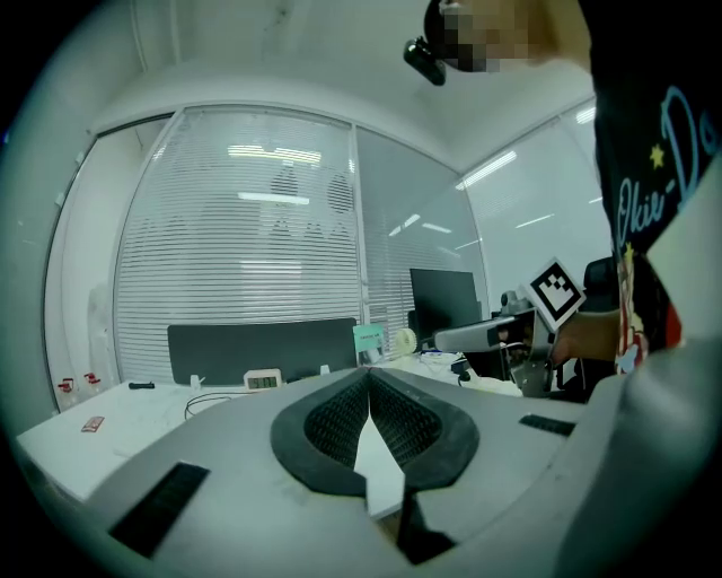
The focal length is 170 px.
Which one is closer up, the spot at (230, 204) or the spot at (231, 342)? -> spot at (231, 342)
In this picture, how far from the camera is the spot at (439, 291)? Report lengths in cm. Roughly is fine. Number only. -> 86
Tell me which of the spot at (297, 358) and the spot at (475, 186) sits nearer to the lens. -> spot at (297, 358)
Which has more distance from the camera: the spot at (336, 271) or the spot at (269, 369)? -> spot at (336, 271)
How far from the spot at (336, 271) is the spot at (230, 204)? Report lengths in cm. Roughly is fine. Number only. -> 62
